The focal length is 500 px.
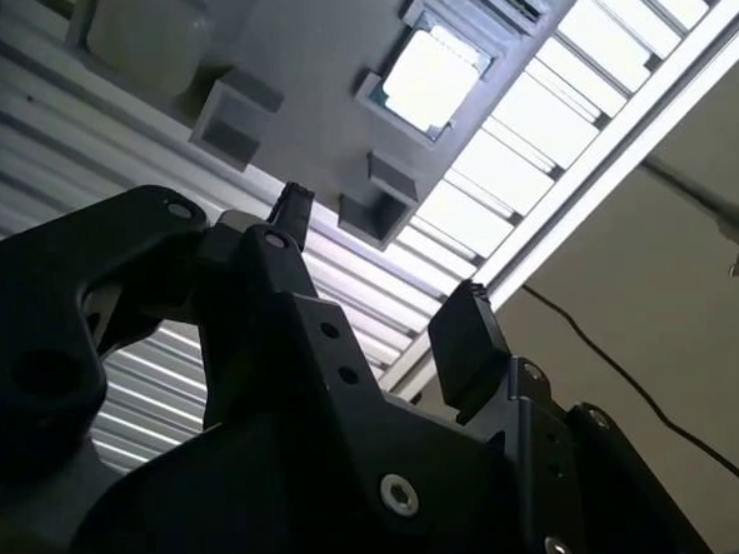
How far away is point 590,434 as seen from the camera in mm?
107

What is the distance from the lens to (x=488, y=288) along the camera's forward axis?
0.370m

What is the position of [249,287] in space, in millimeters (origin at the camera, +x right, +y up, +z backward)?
(-24, -2, -97)

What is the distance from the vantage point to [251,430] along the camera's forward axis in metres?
0.072

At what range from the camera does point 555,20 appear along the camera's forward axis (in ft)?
0.866

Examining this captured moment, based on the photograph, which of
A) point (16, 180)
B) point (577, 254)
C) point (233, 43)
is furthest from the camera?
point (577, 254)

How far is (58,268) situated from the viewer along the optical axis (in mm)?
73

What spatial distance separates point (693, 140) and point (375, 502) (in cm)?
134.7

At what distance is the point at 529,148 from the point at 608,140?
0.161 feet

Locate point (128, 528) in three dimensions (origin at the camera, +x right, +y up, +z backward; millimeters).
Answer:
(-26, -27, -53)

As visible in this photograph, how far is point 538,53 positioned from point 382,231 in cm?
13.6

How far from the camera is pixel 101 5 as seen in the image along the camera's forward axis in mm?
137

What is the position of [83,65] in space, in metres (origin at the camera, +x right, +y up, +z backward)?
(-0.163, 0.120, -0.276)

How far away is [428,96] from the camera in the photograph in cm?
27.2

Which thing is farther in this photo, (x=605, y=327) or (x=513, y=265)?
(x=605, y=327)

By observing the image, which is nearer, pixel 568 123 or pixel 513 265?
pixel 568 123

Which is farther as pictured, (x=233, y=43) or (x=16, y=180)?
(x=16, y=180)

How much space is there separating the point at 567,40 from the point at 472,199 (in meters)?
0.107

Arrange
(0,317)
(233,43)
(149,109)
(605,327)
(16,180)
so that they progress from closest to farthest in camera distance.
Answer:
(0,317)
(233,43)
(149,109)
(16,180)
(605,327)

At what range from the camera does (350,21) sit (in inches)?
10.40

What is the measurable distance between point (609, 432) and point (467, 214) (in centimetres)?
23.9

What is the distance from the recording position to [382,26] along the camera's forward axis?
266 millimetres

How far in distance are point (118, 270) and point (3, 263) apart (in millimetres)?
16
